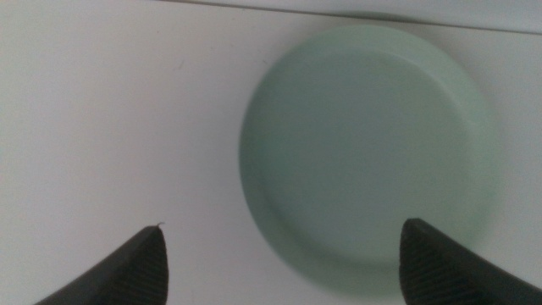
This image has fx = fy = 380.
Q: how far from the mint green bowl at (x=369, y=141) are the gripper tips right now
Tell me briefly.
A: About 0.192m.
